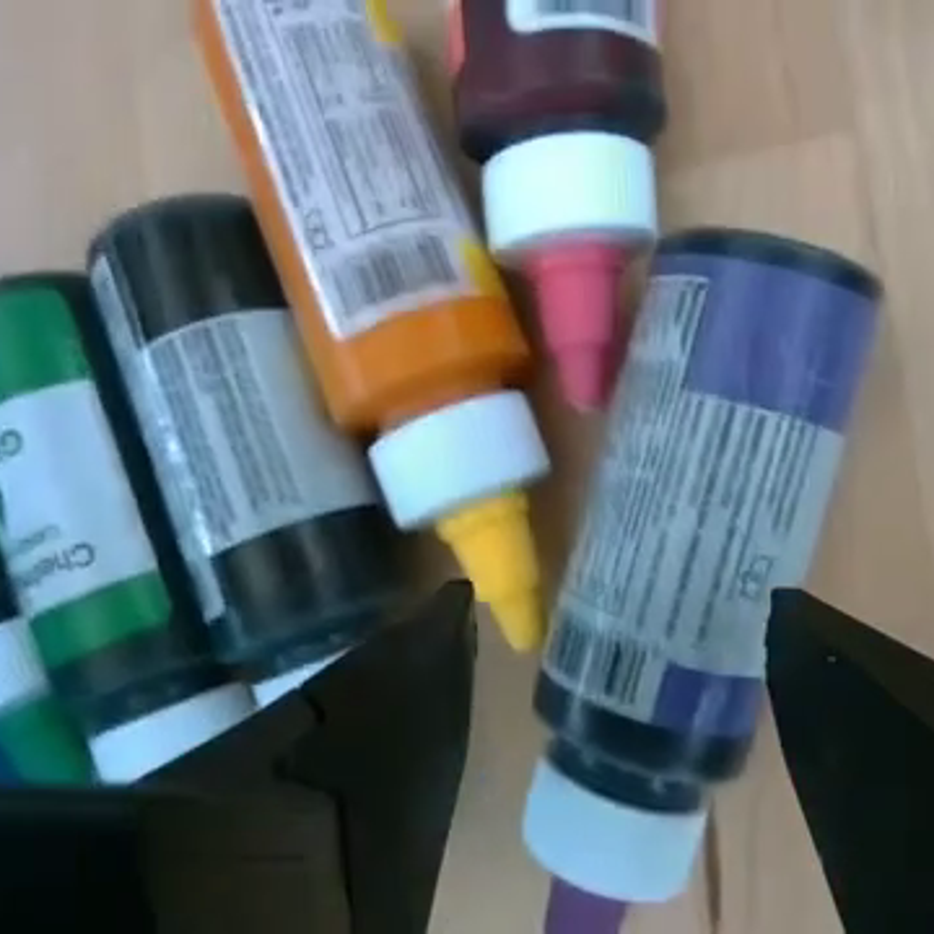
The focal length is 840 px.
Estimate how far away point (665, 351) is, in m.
0.116
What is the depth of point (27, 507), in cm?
14.8
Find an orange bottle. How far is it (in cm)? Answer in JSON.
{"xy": [413, 338], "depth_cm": 13.1}
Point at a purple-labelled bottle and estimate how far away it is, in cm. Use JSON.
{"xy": [758, 307], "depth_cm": 11.1}
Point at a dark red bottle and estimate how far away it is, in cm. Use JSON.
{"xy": [559, 68], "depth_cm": 12.4}
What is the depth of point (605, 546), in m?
0.123
